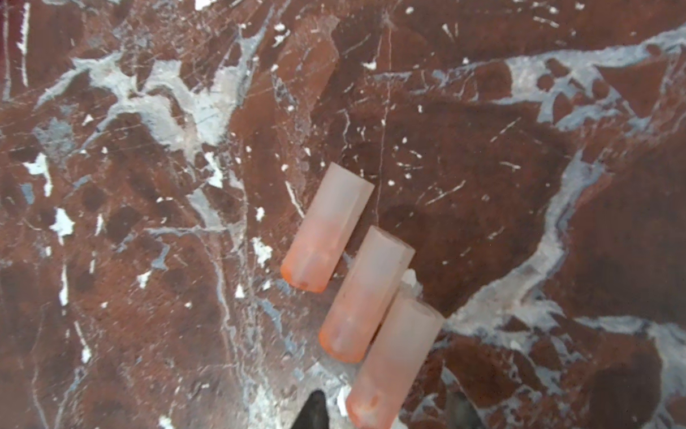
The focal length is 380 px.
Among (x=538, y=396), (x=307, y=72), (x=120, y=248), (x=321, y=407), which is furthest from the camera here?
(x=120, y=248)

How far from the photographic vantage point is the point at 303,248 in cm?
11.9

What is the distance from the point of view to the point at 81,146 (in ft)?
0.512

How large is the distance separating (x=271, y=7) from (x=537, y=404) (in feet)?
0.486

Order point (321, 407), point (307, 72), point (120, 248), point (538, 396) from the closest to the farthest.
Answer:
point (321, 407) → point (538, 396) → point (307, 72) → point (120, 248)

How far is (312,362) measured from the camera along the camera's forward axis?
0.427ft

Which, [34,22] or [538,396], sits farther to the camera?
[34,22]

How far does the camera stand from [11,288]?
0.165 metres

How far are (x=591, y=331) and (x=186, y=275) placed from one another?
133 millimetres

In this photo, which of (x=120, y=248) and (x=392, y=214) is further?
(x=120, y=248)

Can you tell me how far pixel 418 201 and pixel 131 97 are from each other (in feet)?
0.371

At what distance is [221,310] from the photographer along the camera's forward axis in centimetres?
13.9

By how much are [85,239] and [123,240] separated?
0.054 feet

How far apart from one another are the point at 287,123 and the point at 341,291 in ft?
0.186

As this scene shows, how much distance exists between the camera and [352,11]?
0.413 ft

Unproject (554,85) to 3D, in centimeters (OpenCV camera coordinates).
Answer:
(6.5, -3.7, 10.8)

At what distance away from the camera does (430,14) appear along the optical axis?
0.389 ft

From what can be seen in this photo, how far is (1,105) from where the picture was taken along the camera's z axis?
0.167 meters

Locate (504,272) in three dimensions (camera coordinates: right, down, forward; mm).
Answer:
(49, 16, 113)

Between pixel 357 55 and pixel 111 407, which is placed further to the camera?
pixel 111 407

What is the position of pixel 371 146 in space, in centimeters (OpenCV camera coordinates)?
(1.0, -2.1, 12.4)

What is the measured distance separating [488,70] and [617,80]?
37 millimetres

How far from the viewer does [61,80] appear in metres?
0.159
